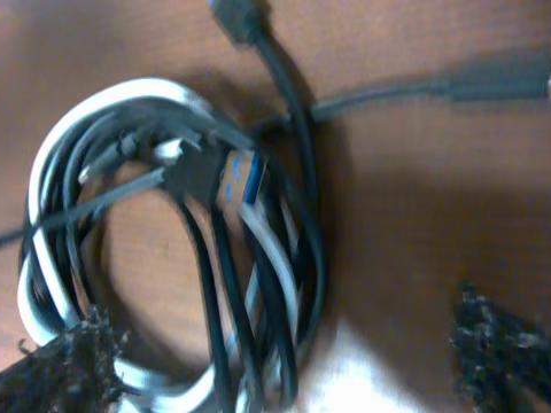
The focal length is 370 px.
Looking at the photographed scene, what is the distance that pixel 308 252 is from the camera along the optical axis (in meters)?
0.11

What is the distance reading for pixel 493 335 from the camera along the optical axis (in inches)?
3.16

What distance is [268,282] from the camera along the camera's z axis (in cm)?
10.4

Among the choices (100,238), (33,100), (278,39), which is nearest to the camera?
(278,39)

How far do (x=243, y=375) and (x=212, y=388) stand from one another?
0.02m

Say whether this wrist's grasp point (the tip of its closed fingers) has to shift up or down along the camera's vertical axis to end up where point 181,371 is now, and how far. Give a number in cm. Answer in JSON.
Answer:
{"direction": "down", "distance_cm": 2.7}

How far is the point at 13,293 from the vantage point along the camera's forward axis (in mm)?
189

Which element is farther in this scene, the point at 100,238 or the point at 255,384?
the point at 100,238

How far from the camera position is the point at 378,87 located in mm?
111

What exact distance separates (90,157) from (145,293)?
5.8cm

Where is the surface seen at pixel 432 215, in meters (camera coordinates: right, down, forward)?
(0.043, 0.002, 0.103)

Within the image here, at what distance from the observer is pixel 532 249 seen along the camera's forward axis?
92mm

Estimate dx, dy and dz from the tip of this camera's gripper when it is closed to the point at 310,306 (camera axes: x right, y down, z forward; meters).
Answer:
(0.011, -0.004, 0.018)

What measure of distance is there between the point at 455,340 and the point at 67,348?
0.09 metres

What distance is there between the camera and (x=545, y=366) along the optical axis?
0.224 ft

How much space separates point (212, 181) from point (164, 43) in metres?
0.08

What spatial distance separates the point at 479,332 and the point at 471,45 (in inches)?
2.95

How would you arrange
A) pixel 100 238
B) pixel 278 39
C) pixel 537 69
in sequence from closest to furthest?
pixel 537 69 < pixel 278 39 < pixel 100 238

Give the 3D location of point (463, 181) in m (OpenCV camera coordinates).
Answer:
(0.050, -0.007, 0.100)

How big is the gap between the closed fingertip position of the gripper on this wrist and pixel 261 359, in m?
0.02

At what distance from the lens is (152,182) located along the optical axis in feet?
0.47

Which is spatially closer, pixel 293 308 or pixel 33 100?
pixel 293 308

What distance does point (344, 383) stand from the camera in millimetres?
110

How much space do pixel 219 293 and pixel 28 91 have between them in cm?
16.2

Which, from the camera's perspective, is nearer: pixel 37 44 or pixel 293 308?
pixel 293 308

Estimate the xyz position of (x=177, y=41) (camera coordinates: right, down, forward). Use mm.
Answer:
(-40, -67, 150)

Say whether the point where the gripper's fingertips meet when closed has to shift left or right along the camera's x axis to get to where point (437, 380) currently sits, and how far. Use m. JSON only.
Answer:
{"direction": "right", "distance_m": 0.044}
